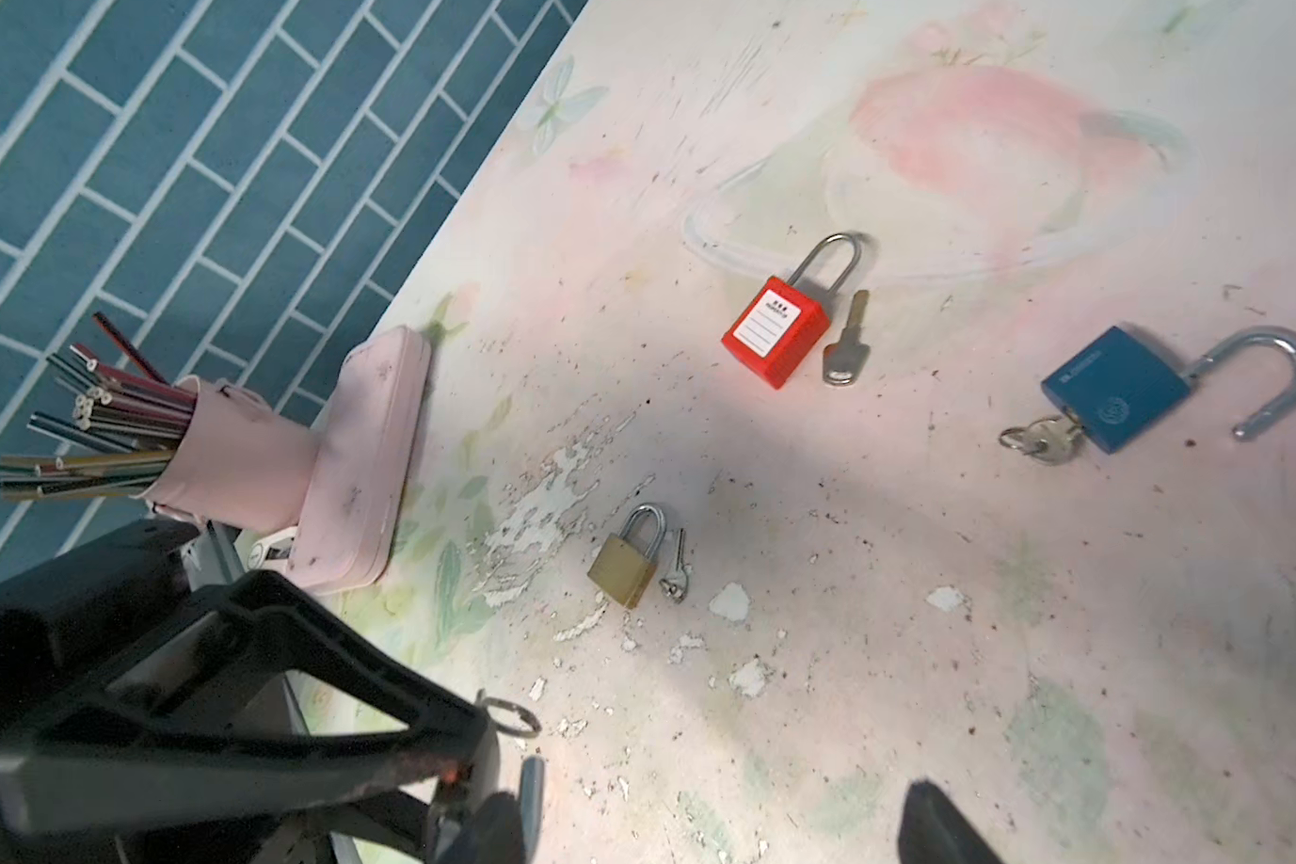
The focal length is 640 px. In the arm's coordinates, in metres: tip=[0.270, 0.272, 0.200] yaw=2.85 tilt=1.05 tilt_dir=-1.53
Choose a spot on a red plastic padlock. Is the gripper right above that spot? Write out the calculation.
Red plastic padlock: at (783, 322)
Going straight down, the gripper lands at: (946, 822)
Error right in the image ≈ -0.037 m
Error up in the image ≈ 0.218 m
Image right, in the arm's axes = (cos(yaw), sin(yaw)) = (cos(2.85), sin(2.85)) = (-0.958, 0.287)
Image up, in the arm's axes = (-sin(yaw), cos(yaw)) = (-0.287, -0.958)
Move = error right · image right + error up · image up = -0.037 · (-0.958, 0.287) + 0.218 · (-0.287, -0.958) = (-0.027, -0.219) m
New position = tip + move = (0.270, 0.272) + (-0.027, -0.219) = (0.243, 0.053) m
Length of the move = √((-0.027)² + (-0.219)²) = 0.221 m
Lined up (within 0.02 m)? 0.221 ≥ 0.02, so no
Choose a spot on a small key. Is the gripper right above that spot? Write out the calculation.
Small key: at (846, 353)
Going straight down, the gripper lands at: (946, 822)
Error right in the image ≈ -0.011 m
Error up in the image ≈ 0.201 m
Image right, in the arm's axes = (cos(yaw), sin(yaw)) = (cos(2.85), sin(2.85)) = (-0.958, 0.287)
Image up, in the arm's axes = (-sin(yaw), cos(yaw)) = (-0.287, -0.958)
Move = error right · image right + error up · image up = -0.011 · (-0.958, 0.287) + 0.201 · (-0.287, -0.958) = (-0.047, -0.196) m
New position = tip + move = (0.270, 0.272) + (-0.047, -0.196) = (0.223, 0.076) m
Length of the move = √((-0.047)² + (-0.196)²) = 0.202 m
Lined up (within 0.02 m)? 0.202 ≥ 0.02, so no
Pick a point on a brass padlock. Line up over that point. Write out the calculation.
Brass padlock: at (620, 573)
Going straight down, the gripper lands at: (946, 822)
Error right in the image ≈ -0.148 m
Error up in the image ≈ 0.112 m
Image right, in the arm's axes = (cos(yaw), sin(yaw)) = (cos(2.85), sin(2.85)) = (-0.958, 0.287)
Image up, in the arm's axes = (-sin(yaw), cos(yaw)) = (-0.287, -0.958)
Move = error right · image right + error up · image up = -0.148 · (-0.958, 0.287) + 0.112 · (-0.287, -0.958) = (0.110, -0.150) m
New position = tip + move = (0.270, 0.272) + (0.110, -0.150) = (0.380, 0.122) m
Length of the move = √(0.110² + (-0.150)²) = 0.186 m
Lined up already (within 0.02 m)? 0.186 ≥ 0.02, so no
